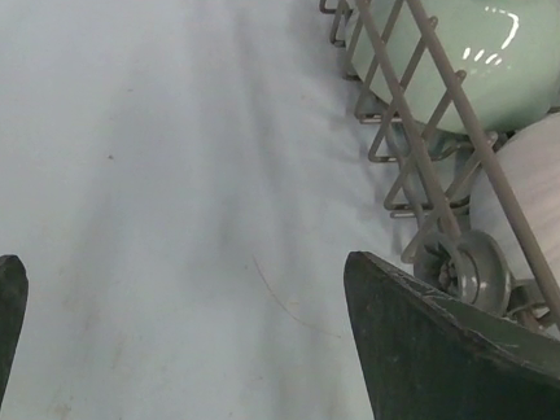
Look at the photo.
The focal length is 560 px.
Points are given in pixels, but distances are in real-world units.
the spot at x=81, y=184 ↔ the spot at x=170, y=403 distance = 11.9 cm
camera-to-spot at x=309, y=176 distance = 29.7 cm
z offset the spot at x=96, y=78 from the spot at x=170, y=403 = 8.9 cm
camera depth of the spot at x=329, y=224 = 28.3 cm
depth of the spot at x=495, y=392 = 8.3 cm
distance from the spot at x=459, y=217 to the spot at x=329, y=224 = 6.3 cm
